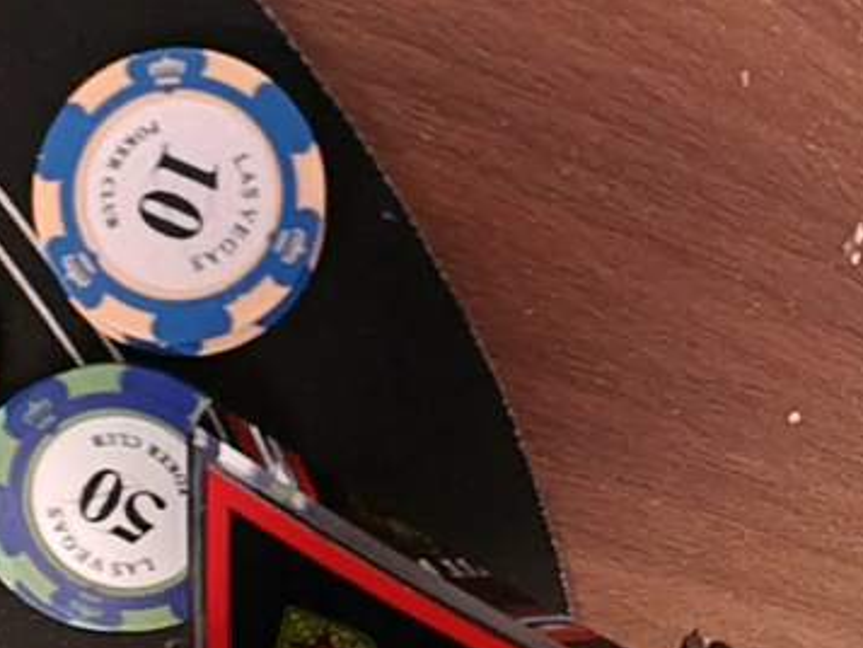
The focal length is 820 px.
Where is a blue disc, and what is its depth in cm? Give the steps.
Location: (182, 199)
Endpoints: (180, 49), (180, 354)
Span in pixels = 354 - 49 = 305 px
Real span ~ 4.1 cm
Distance from the camera = focal length * real span / span in pixels = 820 * 4.1 / 305 = 11.0 cm
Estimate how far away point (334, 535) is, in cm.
8.1
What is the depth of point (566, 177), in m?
0.13
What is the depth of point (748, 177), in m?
0.14
